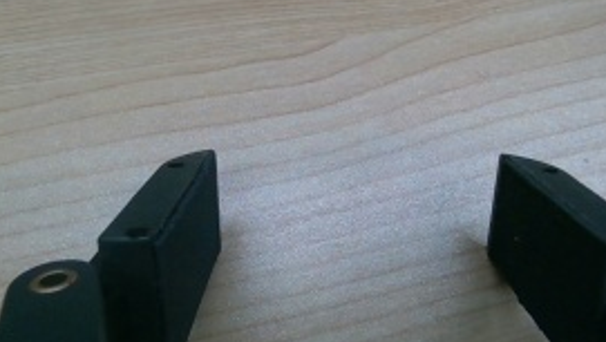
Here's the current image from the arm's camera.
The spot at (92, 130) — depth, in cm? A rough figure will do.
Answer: Its depth is about 13 centimetres.
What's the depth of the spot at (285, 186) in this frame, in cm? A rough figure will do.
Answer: Approximately 12 centimetres.
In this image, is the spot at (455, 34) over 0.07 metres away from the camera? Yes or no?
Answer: yes
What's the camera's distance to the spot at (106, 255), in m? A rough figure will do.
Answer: The camera is 0.07 metres from the spot at (106, 255).
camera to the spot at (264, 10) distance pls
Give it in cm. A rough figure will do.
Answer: Maybe 15 centimetres.
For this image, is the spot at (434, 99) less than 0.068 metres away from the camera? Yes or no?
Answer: no
